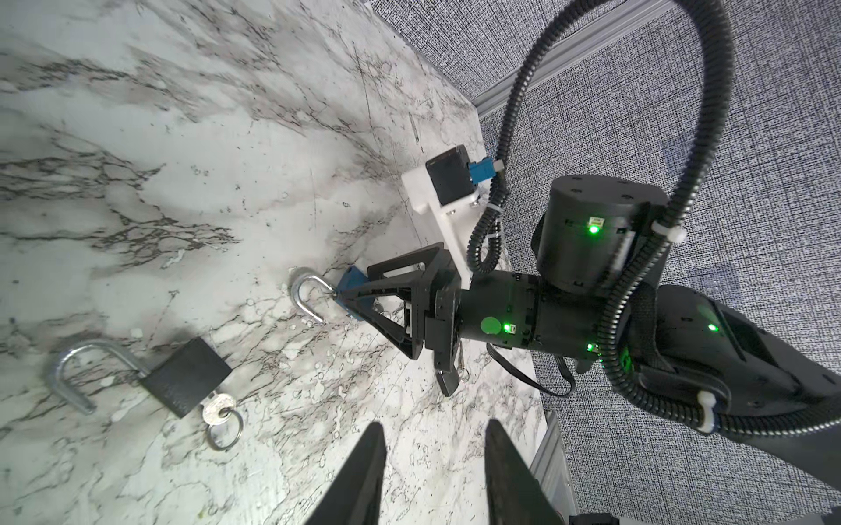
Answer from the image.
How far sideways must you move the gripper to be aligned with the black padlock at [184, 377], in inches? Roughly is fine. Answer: Close to 5 in to the left.
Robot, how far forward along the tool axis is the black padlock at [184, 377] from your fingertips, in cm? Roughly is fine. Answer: About 6 cm.
